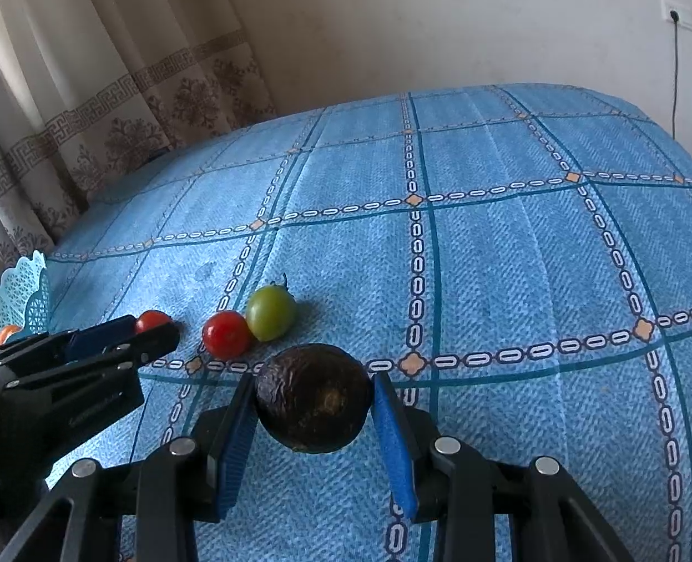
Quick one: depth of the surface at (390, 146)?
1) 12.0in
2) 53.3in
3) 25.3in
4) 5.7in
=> 1)
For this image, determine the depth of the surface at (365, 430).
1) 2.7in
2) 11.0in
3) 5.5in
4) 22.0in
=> 3)
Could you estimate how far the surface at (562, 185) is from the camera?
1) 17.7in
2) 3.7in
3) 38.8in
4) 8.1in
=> 4)
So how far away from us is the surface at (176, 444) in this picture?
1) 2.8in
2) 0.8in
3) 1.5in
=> 1)
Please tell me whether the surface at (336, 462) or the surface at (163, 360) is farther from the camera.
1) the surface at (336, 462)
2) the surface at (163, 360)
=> 2)
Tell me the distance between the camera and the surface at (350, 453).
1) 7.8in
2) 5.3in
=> 2)
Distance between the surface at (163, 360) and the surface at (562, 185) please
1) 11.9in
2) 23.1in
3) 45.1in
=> 1)
